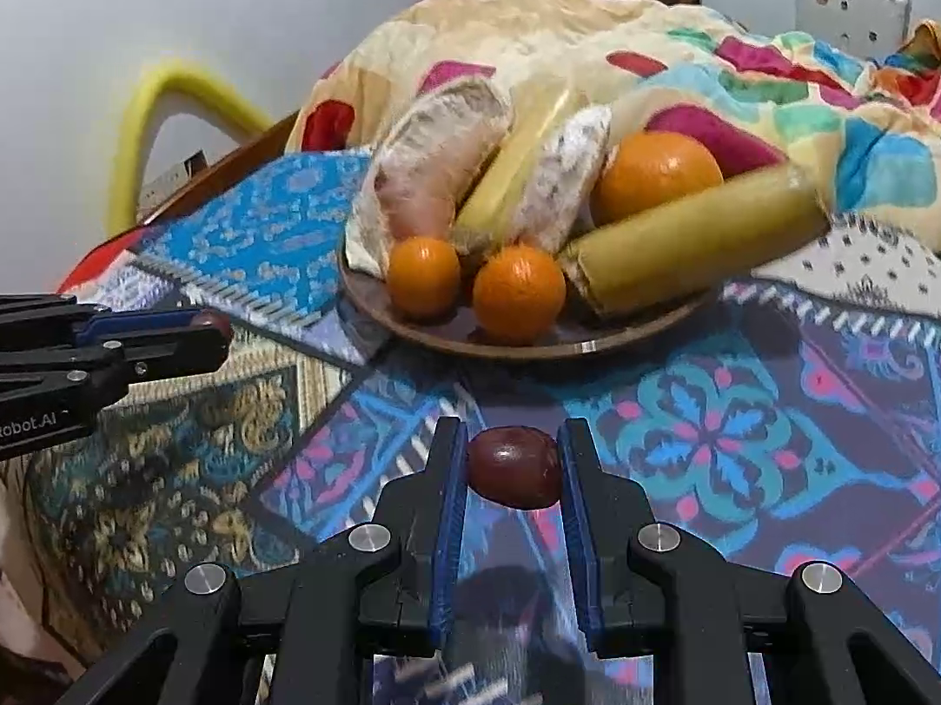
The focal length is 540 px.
Question: To put a marker next to the larger orange seen at x=519, y=289 on the side nearest the yellow foam tube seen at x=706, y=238, should it go on the right or left of the larger orange seen at x=519, y=289 in the photo?
Answer: right

Question: Scanning the image from right to left, is the larger orange seen at x=519, y=289 passed before the yellow foam tube?
Answer: no

